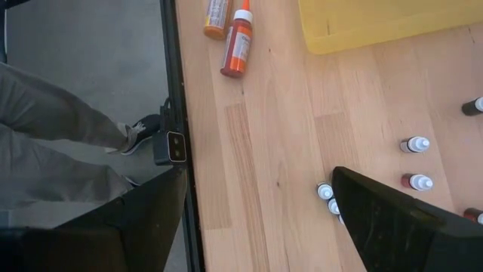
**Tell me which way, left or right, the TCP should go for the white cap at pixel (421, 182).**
Confirmed: right.

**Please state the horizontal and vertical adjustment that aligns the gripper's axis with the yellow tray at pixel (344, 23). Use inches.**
The in-plane displacement from the gripper axis to the yellow tray at pixel (344, 23) amounts to 5.4 inches to the right and 3.2 inches up.

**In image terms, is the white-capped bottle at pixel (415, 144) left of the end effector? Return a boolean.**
False

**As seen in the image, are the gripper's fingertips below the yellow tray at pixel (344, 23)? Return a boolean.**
True.

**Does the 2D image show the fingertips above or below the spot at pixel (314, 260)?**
The fingertips appear above the spot at pixel (314, 260) in the 2D image.

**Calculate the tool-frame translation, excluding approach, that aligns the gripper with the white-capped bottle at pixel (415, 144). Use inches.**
The gripper should go 7.5 inches to the right and 2.1 inches down.

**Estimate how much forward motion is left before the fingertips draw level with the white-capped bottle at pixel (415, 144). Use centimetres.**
16.1 centimetres ahead.

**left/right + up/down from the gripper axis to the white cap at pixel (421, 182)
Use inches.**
The in-plane displacement from the gripper axis to the white cap at pixel (421, 182) amounts to 7.5 inches to the right and 3.5 inches down.

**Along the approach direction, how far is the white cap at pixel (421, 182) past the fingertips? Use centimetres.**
About 13.8 centimetres, forward only.

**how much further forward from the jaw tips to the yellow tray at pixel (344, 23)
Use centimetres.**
Approximately 28.3 centimetres.

